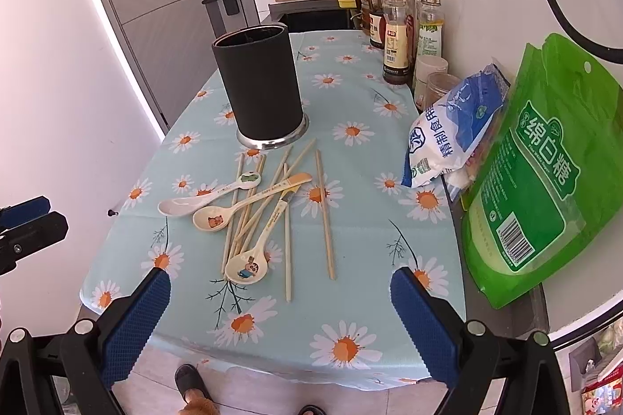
**Exceeds 0.07m in width: the tall black utensil holder?**
yes

